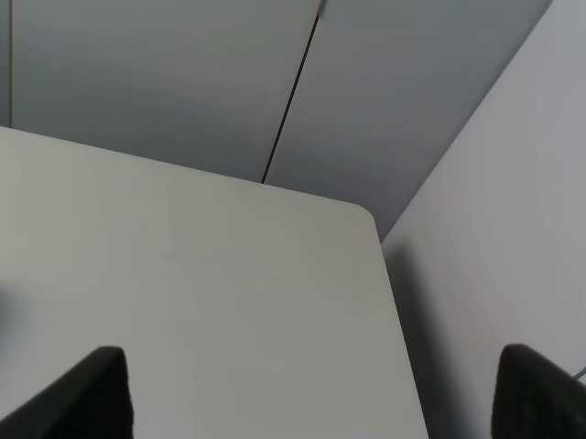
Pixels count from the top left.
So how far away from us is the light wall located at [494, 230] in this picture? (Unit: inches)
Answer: 28.3 inches
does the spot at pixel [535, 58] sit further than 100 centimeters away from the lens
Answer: no
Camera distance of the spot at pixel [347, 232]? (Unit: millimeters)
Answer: 777 millimeters
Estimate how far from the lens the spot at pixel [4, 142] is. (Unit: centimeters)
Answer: 68.1 centimeters
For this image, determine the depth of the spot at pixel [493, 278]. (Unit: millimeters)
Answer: 701 millimeters
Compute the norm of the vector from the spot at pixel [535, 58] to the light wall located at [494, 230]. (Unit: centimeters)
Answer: 22.4 centimeters
